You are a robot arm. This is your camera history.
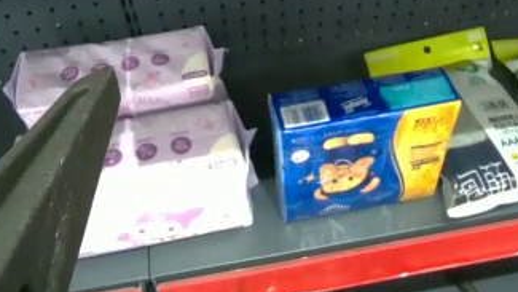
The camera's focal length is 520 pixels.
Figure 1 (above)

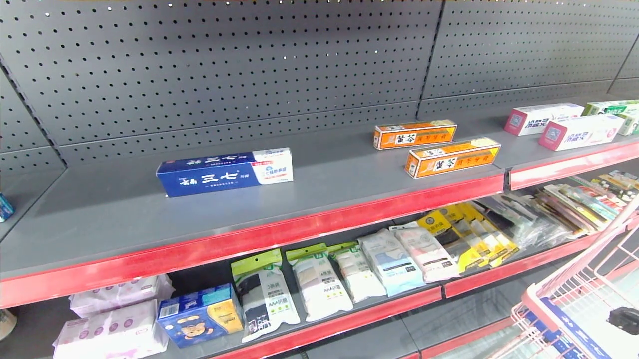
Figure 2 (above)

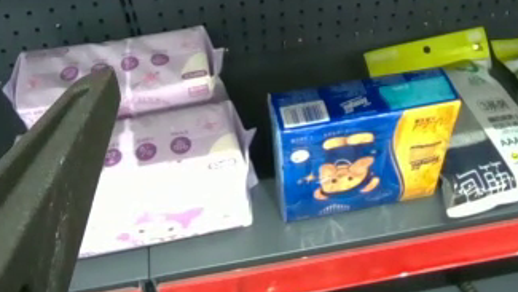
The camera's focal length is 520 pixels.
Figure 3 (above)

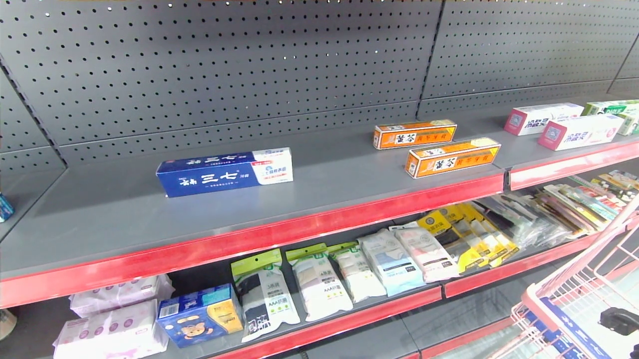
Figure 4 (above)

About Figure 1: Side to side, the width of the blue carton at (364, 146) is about 16.5 cm.
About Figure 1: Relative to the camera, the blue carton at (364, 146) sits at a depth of 46.3 cm.
